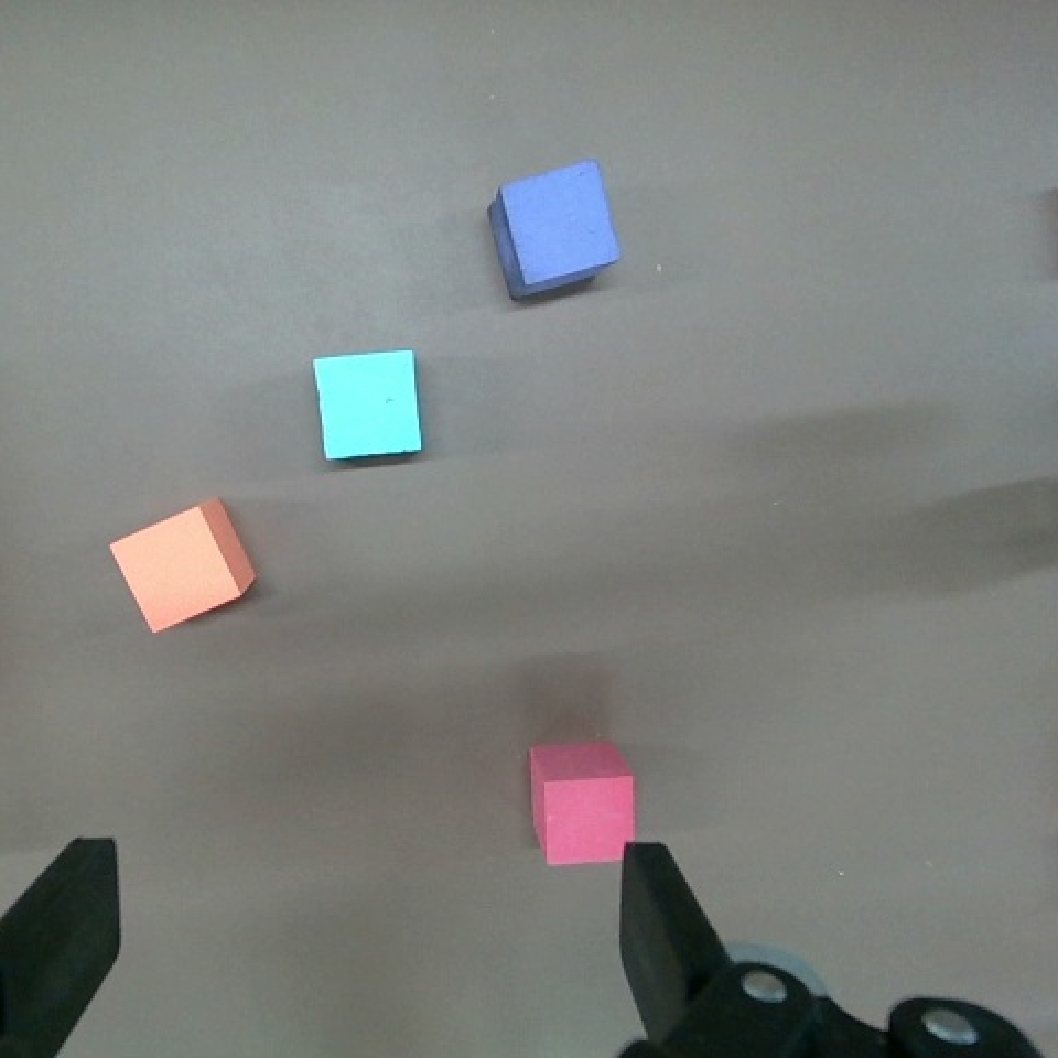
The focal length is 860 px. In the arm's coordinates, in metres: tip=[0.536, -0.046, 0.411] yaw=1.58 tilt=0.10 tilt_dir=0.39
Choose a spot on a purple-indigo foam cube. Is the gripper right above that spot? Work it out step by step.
Purple-indigo foam cube: at (549, 219)
Where the gripper would land: (390, 521)
Offset right in the image ≈ 0.098 m
Offset up in the image ≈ 0.183 m
Image right, in the arm's axes = (cos(yaw), sin(yaw)) = (cos(1.58), sin(1.58)) = (-0.009, 1.000)
Image up, in the arm's axes = (-sin(yaw), cos(yaw)) = (-1.000, -0.009)
Move = offset right × image right + offset up × image up = 0.098 × (-0.009, 1.000) + 0.183 × (-1.000, -0.009) = (-0.184, 0.096) m
Goal = tip + move = (0.536, -0.046) + (-0.184, 0.096) = (0.352, 0.050) m
Distance to move = √((-0.184)² + 0.096²) = 0.208 m
Lined up (within 0.02 m)? 0.208 ≥ 0.02, so no
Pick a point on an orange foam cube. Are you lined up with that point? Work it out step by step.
Orange foam cube: at (184, 563)
Where the gripper would land: (390, 521)
Offset right in the image ≈ -0.123 m
Offset up in the image ≈ -0.012 m
Image right, in the arm's axes = (cos(yaw), sin(yaw)) = (cos(1.58), sin(1.58)) = (-0.009, 1.000)
Image up, in the arm's axes = (-sin(yaw), cos(yaw)) = (-1.000, -0.009)
Move = offset right × image right + offset up × image up = -0.123 × (-0.009, 1.000) + (-0.012) × (-1.000, -0.009) = (0.013, -0.123) m
Goal = tip + move = (0.536, -0.046) + (0.013, -0.123) = (0.549, -0.169) m
Distance to move = √(0.013² + (-0.123)²) = 0.124 m
Lined up (within 0.02 m)? 0.124 ≥ 0.02, so no
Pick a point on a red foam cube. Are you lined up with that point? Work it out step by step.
Red foam cube: at (580, 783)
Where the gripper would land: (390, 521)
Offset right in the image ≈ 0.118 m
Offset up in the image ≈ -0.163 m
Image right, in the arm's axes = (cos(yaw), sin(yaw)) = (cos(1.58), sin(1.58)) = (-0.009, 1.000)
Image up, in the arm's axes = (-sin(yaw), cos(yaw)) = (-1.000, -0.009)
Move = offset right × image right + offset up × image up = 0.118 × (-0.009, 1.000) + (-0.163) × (-1.000, -0.009) = (0.162, 0.119) m
Goal = tip + move = (0.536, -0.046) + (0.162, 0.119) = (0.698, 0.073) m
Distance to move = √(0.162² + 0.119²) = 0.201 m
Lined up (within 0.02 m)? 0.201 ≥ 0.02, so no
